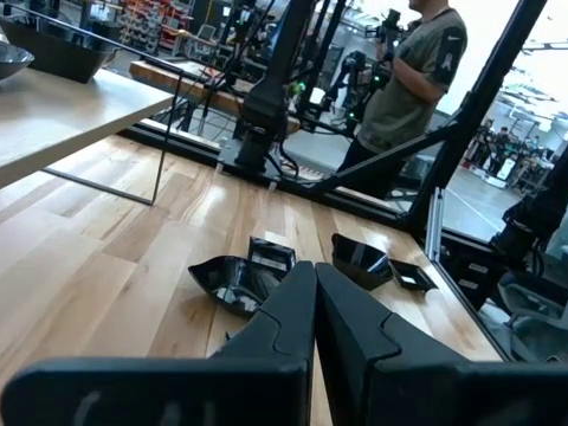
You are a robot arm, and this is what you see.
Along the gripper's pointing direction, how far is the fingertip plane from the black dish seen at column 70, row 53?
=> 26.8 centimetres
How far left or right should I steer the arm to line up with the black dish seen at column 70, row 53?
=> left by 20.1 centimetres
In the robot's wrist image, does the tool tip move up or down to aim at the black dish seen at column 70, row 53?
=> up
